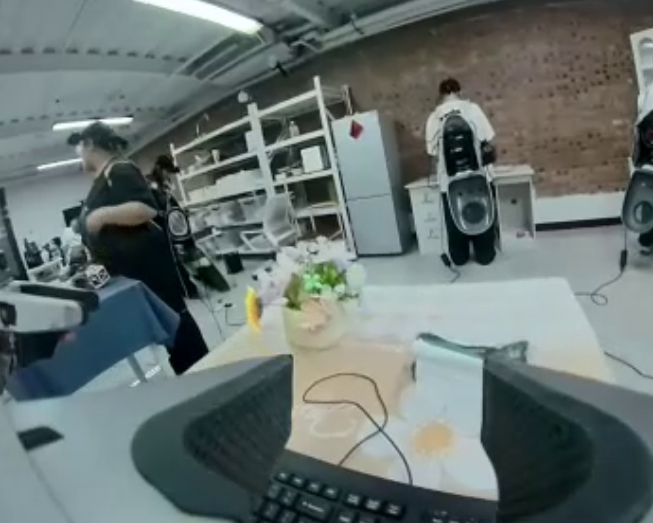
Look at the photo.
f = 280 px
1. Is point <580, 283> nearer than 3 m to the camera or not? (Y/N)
Y
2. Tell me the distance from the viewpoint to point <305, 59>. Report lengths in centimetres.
314.4 cm.
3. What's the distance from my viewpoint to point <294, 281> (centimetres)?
Roughly 48.9 cm.
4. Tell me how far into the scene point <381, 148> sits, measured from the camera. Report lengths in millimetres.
It's about 2571 mm away.
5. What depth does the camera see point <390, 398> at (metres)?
Roughly 0.370 m from the viewpoint.
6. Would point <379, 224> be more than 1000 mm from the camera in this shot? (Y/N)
Y
